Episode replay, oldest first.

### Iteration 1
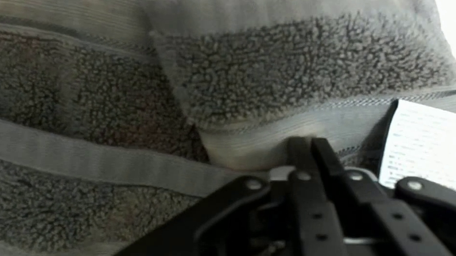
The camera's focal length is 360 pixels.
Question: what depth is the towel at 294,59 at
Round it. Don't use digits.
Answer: Fifteen centimetres

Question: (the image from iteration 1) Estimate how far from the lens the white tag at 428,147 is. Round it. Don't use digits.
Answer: Sixteen centimetres

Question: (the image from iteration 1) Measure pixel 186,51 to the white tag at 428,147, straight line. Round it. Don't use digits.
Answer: Twelve centimetres


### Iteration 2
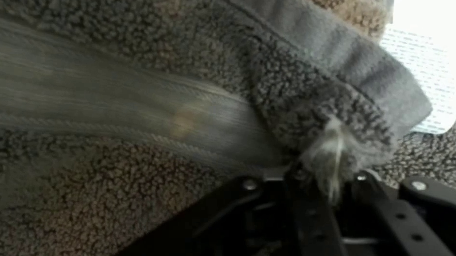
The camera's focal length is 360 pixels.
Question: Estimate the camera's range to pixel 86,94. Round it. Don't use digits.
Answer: Seventeen centimetres

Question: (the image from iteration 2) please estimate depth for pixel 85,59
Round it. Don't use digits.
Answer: Sixteen centimetres


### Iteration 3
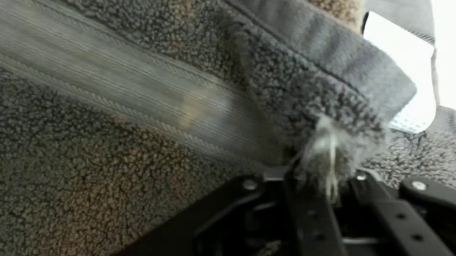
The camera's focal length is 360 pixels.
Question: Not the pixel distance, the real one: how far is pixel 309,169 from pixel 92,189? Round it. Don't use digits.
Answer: Ten centimetres

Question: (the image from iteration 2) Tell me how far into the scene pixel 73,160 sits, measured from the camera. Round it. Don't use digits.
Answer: Seventeen centimetres

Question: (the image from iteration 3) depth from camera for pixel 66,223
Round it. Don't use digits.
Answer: Sixteen centimetres

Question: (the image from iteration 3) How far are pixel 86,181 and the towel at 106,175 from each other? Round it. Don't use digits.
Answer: One centimetre

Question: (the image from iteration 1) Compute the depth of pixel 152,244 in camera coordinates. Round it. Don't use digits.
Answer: Nine centimetres

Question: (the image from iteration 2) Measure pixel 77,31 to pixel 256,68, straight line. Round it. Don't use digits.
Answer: Eight centimetres

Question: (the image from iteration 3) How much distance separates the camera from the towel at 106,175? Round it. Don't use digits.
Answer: Sixteen centimetres

